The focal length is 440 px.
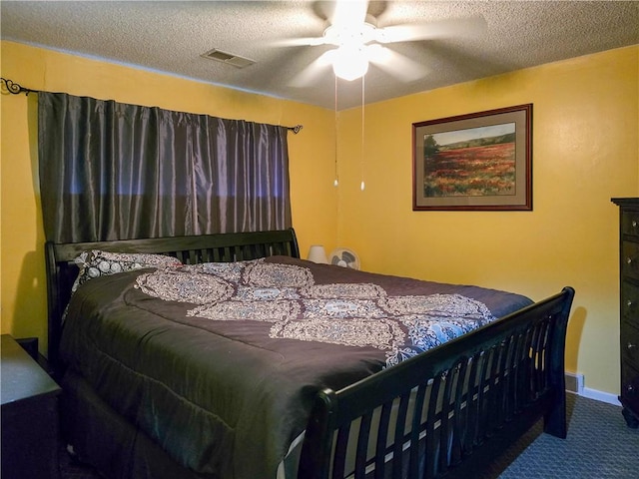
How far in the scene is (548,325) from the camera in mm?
2248

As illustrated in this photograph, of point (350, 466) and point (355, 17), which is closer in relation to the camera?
point (350, 466)

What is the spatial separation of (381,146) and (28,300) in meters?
3.07

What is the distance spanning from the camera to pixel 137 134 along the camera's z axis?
119 inches

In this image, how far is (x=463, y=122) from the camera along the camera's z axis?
3.54 meters

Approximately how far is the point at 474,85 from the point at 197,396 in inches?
123

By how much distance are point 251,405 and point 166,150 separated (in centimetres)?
235

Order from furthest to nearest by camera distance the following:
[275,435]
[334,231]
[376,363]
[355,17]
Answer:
[334,231], [355,17], [376,363], [275,435]

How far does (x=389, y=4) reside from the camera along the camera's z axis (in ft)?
7.04

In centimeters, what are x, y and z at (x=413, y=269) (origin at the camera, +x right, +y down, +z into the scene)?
(86, 28, 397)

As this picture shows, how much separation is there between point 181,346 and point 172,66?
2195 mm

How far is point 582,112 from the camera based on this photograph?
295cm

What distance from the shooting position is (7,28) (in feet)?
7.82

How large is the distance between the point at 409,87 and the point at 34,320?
10.6 feet

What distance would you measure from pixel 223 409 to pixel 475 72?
297 cm

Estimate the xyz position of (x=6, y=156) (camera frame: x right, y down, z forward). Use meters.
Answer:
(-1.84, -0.49, 2.56)

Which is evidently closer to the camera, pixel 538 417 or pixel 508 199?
pixel 538 417

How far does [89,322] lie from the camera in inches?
87.7

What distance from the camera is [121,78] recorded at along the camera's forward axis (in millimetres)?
2996

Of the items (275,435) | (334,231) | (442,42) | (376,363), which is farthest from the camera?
(334,231)

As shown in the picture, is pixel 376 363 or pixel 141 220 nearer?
pixel 376 363

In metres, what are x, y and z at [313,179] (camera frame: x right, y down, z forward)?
(-0.06, -0.59, 4.29)

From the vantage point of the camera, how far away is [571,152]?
119 inches
